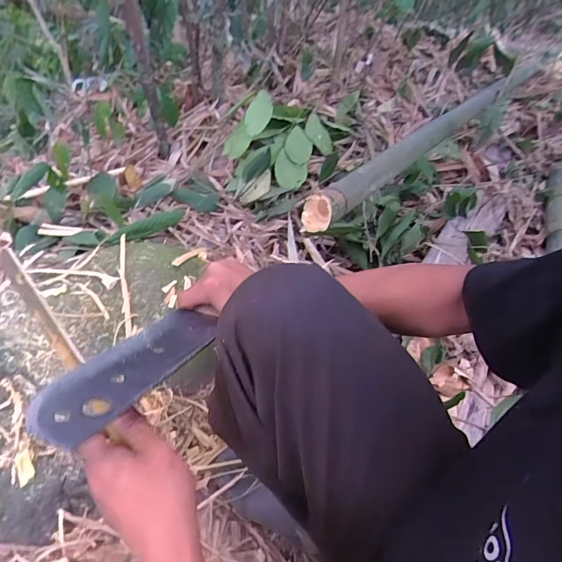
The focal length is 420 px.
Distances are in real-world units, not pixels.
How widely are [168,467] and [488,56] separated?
218.9 centimetres

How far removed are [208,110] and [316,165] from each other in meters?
0.439

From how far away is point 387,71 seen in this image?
1.666 meters

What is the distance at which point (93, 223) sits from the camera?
1016 millimetres

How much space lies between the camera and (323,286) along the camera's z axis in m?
0.376

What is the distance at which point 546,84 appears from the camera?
195.9 centimetres

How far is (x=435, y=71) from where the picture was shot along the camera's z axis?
5.621 feet

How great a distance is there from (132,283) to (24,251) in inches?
14.70

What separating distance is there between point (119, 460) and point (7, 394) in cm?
39.7

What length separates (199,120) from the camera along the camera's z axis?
142.6cm

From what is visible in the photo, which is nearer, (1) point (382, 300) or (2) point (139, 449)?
(2) point (139, 449)

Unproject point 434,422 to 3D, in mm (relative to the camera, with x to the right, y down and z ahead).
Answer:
(151, 139, 417)

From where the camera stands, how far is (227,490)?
2.048 ft

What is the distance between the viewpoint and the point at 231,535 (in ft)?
2.016

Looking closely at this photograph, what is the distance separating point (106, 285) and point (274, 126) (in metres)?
0.864

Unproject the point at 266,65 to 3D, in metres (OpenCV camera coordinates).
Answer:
(-0.052, -0.759, 1.495)

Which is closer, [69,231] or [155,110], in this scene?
[69,231]

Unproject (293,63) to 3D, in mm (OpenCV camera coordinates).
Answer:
(48, -870, 1696)

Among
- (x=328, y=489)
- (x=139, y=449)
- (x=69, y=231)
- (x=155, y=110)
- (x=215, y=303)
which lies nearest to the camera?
(x=139, y=449)

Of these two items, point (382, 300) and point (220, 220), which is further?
point (220, 220)

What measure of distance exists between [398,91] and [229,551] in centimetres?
157.7

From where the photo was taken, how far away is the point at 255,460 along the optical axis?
1.343 ft

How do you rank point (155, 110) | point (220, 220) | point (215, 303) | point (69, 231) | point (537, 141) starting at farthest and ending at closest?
point (537, 141) > point (155, 110) > point (220, 220) > point (69, 231) > point (215, 303)
